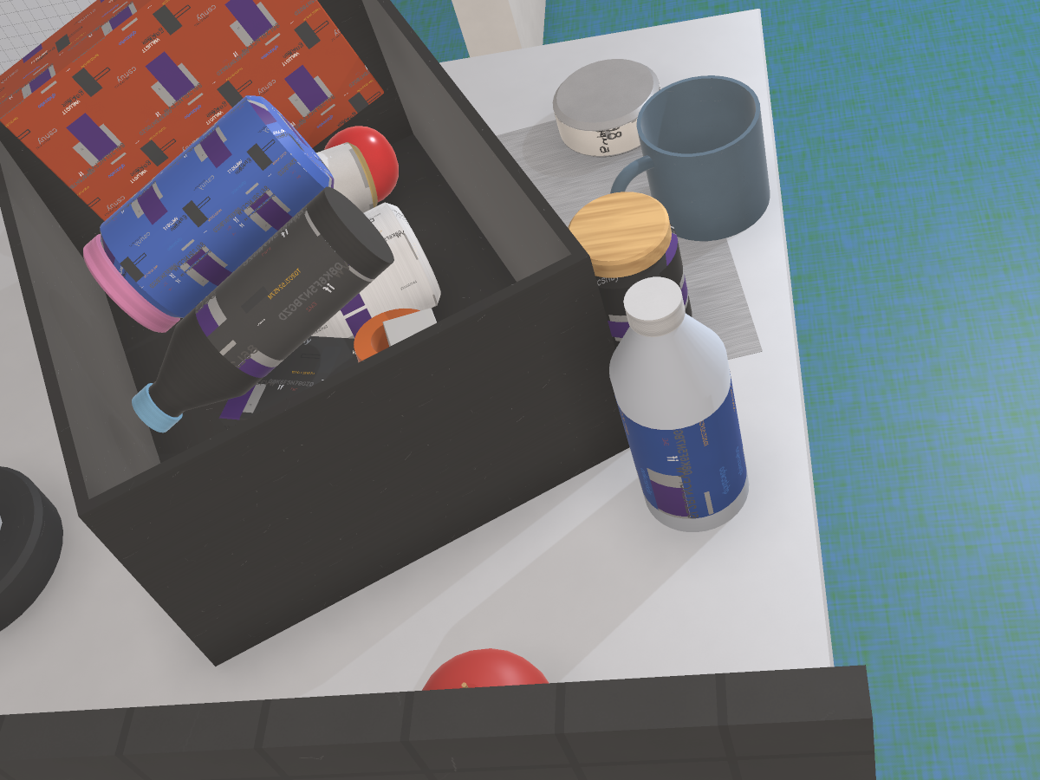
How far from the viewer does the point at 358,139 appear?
3.187 ft

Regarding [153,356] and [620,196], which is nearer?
[620,196]

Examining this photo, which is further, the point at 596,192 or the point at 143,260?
the point at 596,192

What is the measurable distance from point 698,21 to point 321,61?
0.357m

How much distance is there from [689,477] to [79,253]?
55.4 centimetres

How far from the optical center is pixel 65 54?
2.711 ft

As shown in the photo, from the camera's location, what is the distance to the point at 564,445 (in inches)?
30.54

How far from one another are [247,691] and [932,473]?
107.7 cm

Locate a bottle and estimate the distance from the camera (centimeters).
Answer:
(679, 411), 66.5 centimeters

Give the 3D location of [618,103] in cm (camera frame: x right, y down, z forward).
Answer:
(7.6, -22.1, 96.9)

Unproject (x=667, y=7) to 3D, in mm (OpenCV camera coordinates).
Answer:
(274, -711, 2338)

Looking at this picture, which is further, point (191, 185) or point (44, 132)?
point (44, 132)

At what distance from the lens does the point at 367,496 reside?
2.397ft

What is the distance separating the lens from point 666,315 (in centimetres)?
63.5

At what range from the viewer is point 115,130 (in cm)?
85.0

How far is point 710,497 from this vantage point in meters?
0.728

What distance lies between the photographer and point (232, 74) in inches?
33.85

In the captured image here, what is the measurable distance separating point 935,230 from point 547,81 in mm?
970
